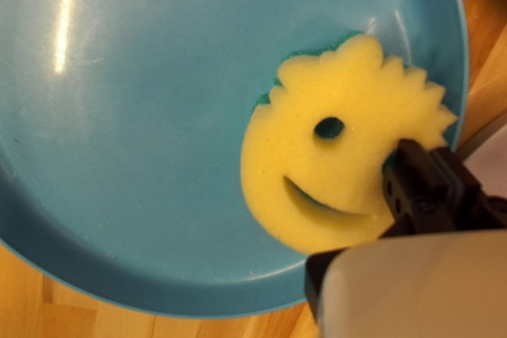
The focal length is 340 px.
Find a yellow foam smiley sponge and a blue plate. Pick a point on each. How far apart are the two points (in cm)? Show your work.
Yellow foam smiley sponge: pixel (353, 103), depth ≈ 14.3 cm
Blue plate: pixel (126, 80), depth ≈ 16.6 cm
Difference in the image plane ≈ 10.8 cm
Depth difference = 16.6 - 14.3 = 2.3 cm
Straight-line distance = √(difference in the image plane² + depth difference²) = √(10.8² + 2.3²) = 11.0 cm
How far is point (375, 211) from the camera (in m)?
0.162
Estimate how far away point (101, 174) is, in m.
0.187
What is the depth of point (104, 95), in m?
0.168
